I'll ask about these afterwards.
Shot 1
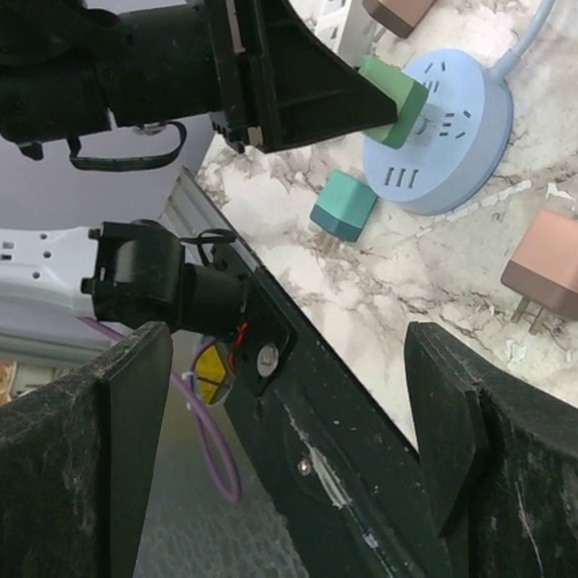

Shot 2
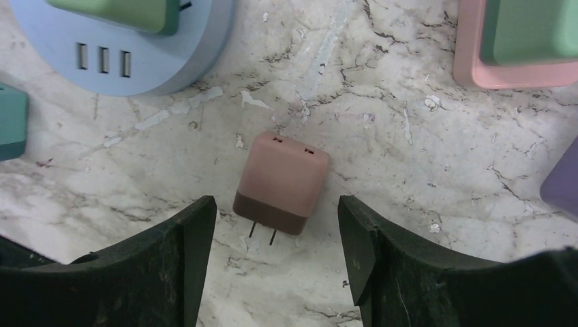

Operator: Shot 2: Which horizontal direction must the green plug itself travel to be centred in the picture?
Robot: right
